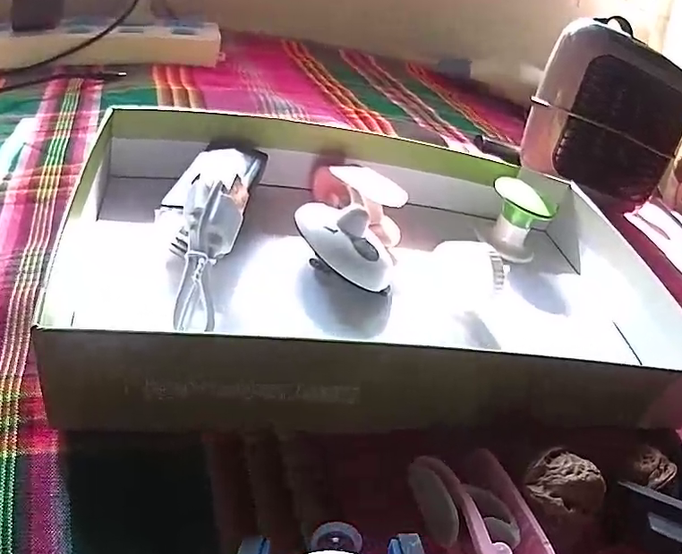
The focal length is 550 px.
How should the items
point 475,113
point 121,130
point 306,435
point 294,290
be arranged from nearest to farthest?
point 306,435 → point 294,290 → point 121,130 → point 475,113

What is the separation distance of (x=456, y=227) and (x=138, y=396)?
19.1 centimetres

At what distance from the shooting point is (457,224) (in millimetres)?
279

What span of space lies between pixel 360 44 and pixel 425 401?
53.1 centimetres

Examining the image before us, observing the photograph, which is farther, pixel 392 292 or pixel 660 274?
pixel 660 274

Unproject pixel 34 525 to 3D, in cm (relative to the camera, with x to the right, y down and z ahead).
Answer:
(-7.4, 5.5, 10.7)

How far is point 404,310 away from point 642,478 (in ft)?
0.34

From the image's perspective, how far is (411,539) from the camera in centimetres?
10.7

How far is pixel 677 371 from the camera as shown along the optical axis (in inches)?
6.67

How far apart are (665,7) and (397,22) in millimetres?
323

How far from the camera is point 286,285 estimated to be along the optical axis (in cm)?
20.0

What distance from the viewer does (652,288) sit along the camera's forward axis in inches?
9.06

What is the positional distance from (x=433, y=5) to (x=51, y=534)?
62.6cm

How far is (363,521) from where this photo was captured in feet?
0.44

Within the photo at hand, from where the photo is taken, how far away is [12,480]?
0.375 feet

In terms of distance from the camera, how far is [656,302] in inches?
8.92

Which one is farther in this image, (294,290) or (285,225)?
(285,225)

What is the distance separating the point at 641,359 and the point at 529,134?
19.7cm

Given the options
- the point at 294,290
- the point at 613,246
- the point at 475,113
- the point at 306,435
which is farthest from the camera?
the point at 475,113

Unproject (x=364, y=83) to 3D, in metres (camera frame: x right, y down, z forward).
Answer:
(0.021, -0.177, 0.479)

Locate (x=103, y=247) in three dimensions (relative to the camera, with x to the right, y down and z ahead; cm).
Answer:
(-8.7, -1.4, 19.1)

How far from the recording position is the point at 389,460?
15.2cm

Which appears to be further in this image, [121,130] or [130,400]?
[121,130]
